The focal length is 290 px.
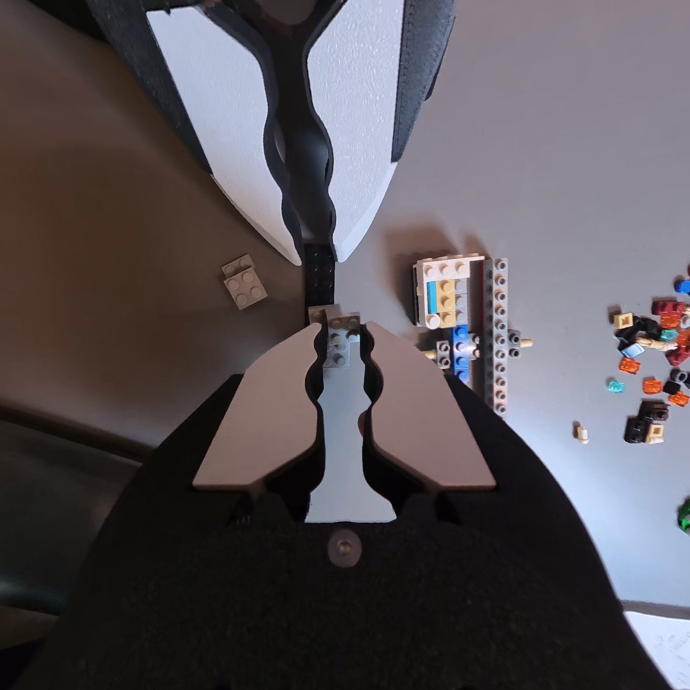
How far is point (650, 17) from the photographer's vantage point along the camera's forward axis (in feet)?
0.484

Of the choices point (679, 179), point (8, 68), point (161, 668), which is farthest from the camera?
point (679, 179)

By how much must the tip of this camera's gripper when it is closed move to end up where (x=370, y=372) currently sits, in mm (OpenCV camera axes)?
(10, 18, -40)

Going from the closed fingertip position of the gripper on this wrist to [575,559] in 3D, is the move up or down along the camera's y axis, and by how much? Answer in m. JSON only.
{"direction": "down", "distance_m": 0.046}

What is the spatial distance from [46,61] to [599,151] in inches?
10.87

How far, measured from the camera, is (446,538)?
0.166ft

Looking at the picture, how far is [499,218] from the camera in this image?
16.1 centimetres

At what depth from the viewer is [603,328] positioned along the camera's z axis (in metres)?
0.178

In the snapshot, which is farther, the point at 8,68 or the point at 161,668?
the point at 8,68

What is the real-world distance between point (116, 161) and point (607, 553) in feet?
1.286

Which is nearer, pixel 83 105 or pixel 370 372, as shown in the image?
pixel 370 372

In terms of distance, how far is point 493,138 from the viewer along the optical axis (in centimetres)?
15.3

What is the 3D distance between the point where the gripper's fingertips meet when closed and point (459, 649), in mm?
117

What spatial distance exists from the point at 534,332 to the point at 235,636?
19.3cm

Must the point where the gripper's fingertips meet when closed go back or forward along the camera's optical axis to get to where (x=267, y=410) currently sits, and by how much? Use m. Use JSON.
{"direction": "back", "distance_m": 0.062}

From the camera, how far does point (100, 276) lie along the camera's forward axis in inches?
5.87

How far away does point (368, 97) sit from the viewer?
0.293ft

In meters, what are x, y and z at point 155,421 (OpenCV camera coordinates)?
(-0.108, 0.044, 0.165)

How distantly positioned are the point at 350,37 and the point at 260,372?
9.9 centimetres

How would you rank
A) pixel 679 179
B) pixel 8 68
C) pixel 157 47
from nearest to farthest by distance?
1. pixel 157 47
2. pixel 8 68
3. pixel 679 179

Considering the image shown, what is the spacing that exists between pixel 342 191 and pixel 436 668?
0.417 feet

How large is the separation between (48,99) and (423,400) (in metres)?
0.212

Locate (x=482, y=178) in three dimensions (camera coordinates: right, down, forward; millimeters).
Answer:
(74, -90, 156)

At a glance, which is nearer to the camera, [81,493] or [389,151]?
[389,151]

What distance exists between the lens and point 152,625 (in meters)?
0.041

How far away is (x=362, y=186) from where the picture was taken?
0.365 feet

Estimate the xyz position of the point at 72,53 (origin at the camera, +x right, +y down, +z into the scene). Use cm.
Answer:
(-12.4, -13.2, 13.1)
